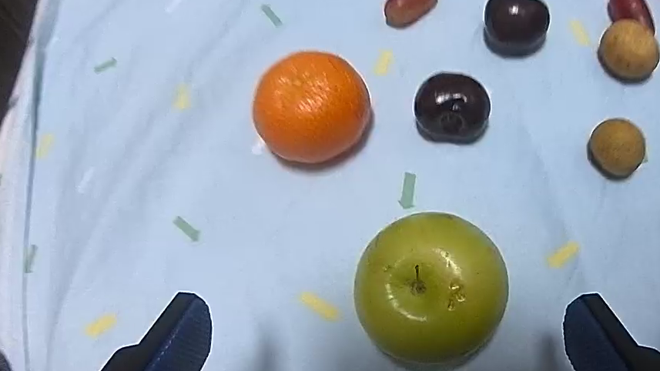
If this photo were printed as a transparency, would the green apple appear on the left or right when viewed face-up?
Answer:
Right
If this photo were mirrored side-to-side, on which side of centre would the green apple be: left or right?
Answer:
Left
